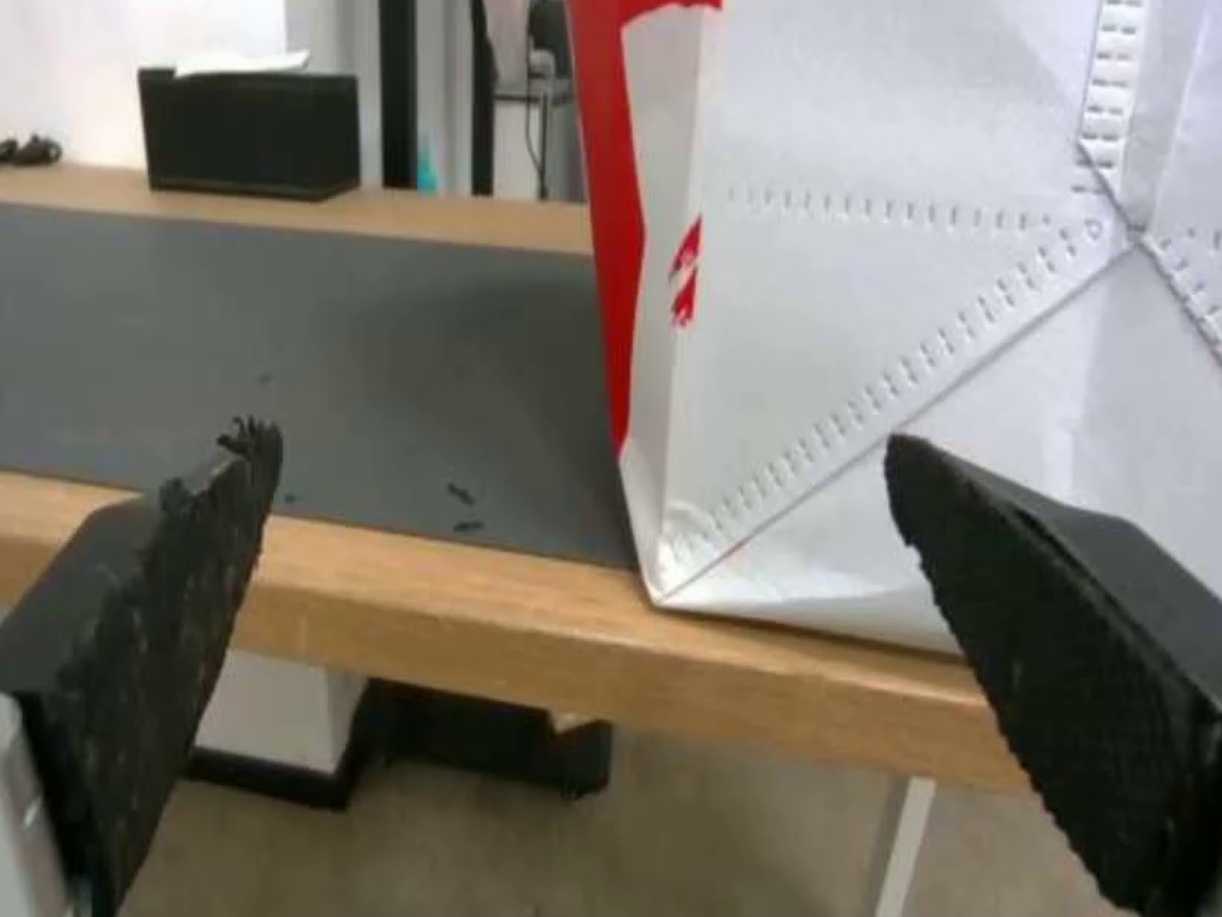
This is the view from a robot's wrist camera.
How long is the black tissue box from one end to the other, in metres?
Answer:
0.230 metres.
